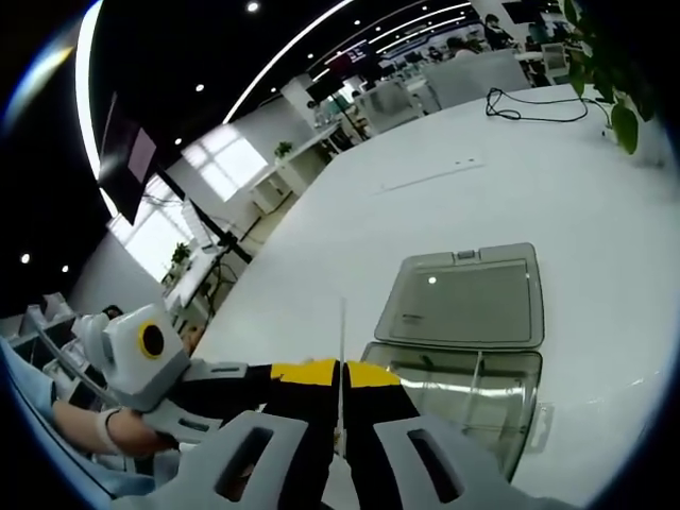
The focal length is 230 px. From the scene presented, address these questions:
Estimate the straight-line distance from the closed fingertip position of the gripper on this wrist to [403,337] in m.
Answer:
0.095

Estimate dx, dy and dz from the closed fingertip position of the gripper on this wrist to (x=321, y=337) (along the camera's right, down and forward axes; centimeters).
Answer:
(-3.2, 5.1, 18.7)

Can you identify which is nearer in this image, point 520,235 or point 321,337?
point 520,235

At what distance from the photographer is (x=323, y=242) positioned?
20.14 inches

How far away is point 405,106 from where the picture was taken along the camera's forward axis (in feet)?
5.348

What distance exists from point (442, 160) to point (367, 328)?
41.4cm

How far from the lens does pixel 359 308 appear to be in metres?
0.307

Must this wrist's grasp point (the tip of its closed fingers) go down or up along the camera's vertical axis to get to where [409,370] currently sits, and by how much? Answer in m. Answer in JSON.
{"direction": "down", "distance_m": 0.051}

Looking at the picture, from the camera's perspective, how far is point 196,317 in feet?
6.624

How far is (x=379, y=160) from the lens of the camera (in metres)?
0.677

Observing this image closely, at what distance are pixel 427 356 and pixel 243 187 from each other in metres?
5.162

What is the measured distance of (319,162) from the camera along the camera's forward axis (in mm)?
3819

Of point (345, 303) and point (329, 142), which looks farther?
point (329, 142)

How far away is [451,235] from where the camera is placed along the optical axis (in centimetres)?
29.2

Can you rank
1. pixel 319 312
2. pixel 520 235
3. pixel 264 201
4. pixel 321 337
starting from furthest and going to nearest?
1. pixel 264 201
2. pixel 319 312
3. pixel 321 337
4. pixel 520 235

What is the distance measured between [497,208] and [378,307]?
0.227m

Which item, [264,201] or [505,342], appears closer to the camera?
[505,342]

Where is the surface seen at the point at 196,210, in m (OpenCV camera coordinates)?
(-0.520, -0.176, 0.674)

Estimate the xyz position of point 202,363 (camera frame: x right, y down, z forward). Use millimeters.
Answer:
(-122, 92, 156)

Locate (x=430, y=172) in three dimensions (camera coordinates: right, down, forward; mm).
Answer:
(199, -192, 442)

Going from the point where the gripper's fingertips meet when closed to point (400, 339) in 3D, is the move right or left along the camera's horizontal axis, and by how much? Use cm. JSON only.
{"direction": "right", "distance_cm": 5.1}

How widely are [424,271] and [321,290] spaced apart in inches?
7.79

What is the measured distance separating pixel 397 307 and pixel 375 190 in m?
0.381

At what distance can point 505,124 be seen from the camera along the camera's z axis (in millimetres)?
386

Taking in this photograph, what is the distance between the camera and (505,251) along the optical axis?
189 millimetres

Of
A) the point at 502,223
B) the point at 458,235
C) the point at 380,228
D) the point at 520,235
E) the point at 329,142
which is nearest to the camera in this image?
the point at 520,235

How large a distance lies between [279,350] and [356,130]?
12.035 ft
